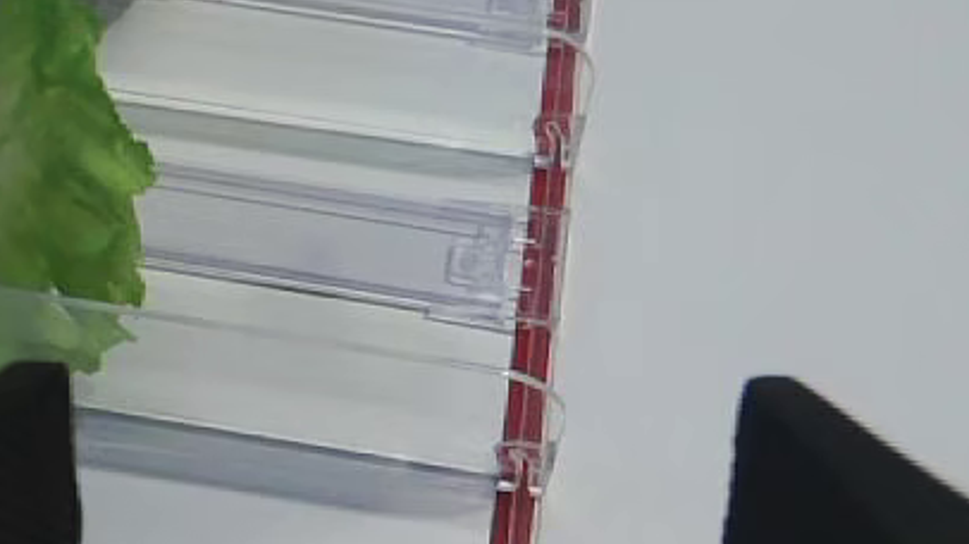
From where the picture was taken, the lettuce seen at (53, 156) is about 0.27 m away.
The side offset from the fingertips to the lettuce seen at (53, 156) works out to 0.08 m left.
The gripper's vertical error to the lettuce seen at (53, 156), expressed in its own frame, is 0.02 m down.
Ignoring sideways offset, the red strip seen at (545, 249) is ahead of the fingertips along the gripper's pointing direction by 0.21 m.
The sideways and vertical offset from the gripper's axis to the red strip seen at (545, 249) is 0.04 m right and 0.07 m down.
